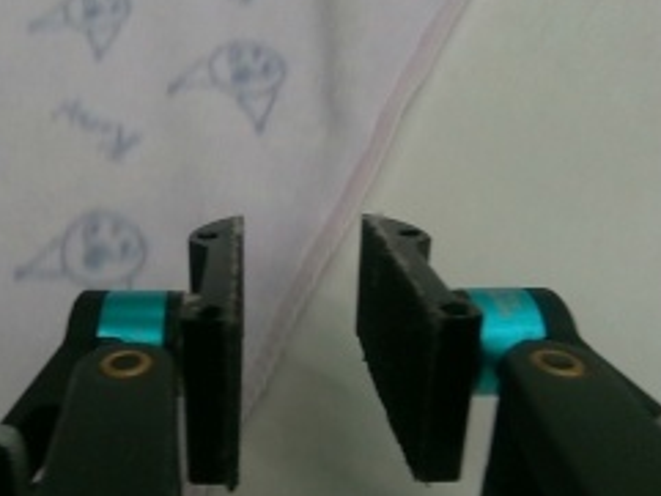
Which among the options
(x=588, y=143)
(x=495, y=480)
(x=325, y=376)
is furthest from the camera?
(x=588, y=143)

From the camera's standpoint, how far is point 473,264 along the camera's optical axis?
132 millimetres

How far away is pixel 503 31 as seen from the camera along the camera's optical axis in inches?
6.48

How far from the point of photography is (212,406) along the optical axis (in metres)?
0.073

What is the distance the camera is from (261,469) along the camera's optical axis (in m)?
0.112

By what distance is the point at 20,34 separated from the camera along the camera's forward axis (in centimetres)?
16.9

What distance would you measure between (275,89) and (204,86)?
1.9 centimetres

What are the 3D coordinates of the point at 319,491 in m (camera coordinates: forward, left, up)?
(0.110, 0.002, -0.045)

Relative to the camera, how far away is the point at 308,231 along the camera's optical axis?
137 mm

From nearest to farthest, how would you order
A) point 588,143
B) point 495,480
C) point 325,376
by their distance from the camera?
point 495,480, point 325,376, point 588,143

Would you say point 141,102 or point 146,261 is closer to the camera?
point 146,261

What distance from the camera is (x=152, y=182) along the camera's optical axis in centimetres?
14.5

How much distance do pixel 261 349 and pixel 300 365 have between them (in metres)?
0.014

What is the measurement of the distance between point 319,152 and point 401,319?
0.072m

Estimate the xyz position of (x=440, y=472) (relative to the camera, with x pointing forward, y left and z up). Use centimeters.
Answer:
(7.8, -1.3, -2.8)

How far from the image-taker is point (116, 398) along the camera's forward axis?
0.059 metres

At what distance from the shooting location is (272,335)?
12.2cm

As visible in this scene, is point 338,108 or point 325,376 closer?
point 325,376

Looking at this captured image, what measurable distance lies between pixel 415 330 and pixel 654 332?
0.068 meters

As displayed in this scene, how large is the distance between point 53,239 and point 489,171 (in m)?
0.104

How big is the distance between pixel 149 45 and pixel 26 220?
0.206ft

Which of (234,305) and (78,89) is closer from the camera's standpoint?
(234,305)

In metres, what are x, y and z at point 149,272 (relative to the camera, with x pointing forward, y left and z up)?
(0.132, 0.041, -0.006)
